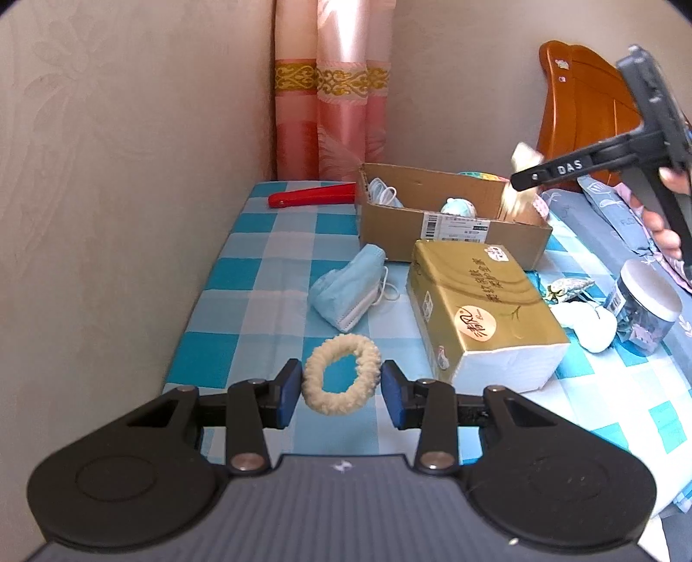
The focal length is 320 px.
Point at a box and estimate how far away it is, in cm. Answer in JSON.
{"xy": [450, 216], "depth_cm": 30.8}
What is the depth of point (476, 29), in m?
0.80
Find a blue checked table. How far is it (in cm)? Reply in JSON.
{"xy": [260, 242], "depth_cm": 37.7}
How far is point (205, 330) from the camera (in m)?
0.27
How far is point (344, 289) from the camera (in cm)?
27.5
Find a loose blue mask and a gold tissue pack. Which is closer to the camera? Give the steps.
Loose blue mask: pixel (350, 290), depth: about 27.6 cm
Gold tissue pack: pixel (480, 311), depth: about 20.7 cm
Depths: 20.7 < 27.6
Closer: gold tissue pack
